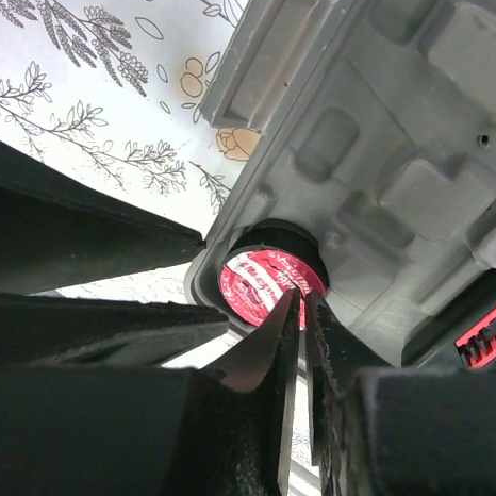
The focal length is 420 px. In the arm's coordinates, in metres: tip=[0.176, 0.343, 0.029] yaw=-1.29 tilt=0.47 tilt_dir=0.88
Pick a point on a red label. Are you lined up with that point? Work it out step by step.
Red label: pixel (255, 278)
Where the gripper would land: (312, 277)
Error right in the picture ≈ -0.017 m
Error up in the picture ≈ 0.006 m
Picture right, in the arm's axes = (cos(yaw), sin(yaw)) = (cos(-1.29), sin(-1.29)) = (0.277, -0.961)
Picture up, in the arm's axes = (-sin(yaw), cos(yaw)) = (0.961, 0.277)
Move = error right * picture right + error up * picture up = -0.017 * (0.277, -0.961) + 0.006 * (0.961, 0.277) = (0.001, 0.018) m
New position = tip + move = (0.176, 0.343) + (0.001, 0.018) = (0.177, 0.361) m
Distance to move = sqrt(0.001^2 + 0.018^2) = 0.018 m
Lined up (within 0.02 m)? 0.018 < 0.02, so yes
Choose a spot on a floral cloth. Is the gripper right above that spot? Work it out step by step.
Floral cloth: pixel (88, 76)
Where the gripper would land: (312, 277)
Error right in the picture ≈ -0.092 m
Error up in the picture ≈ 0.070 m
Picture right, in the arm's axes = (cos(yaw), sin(yaw)) = (cos(-1.29), sin(-1.29)) = (0.277, -0.961)
Picture up, in the arm's axes = (-sin(yaw), cos(yaw)) = (0.961, 0.277)
Move = error right * picture right + error up * picture up = -0.092 * (0.277, -0.961) + 0.070 * (0.961, 0.277) = (0.042, 0.108) m
New position = tip + move = (0.176, 0.343) + (0.042, 0.108) = (0.218, 0.451) m
Distance to move = sqrt(0.042^2 + 0.108^2) = 0.116 m
Lined up (within 0.02 m)? 0.116 >= 0.02, so no
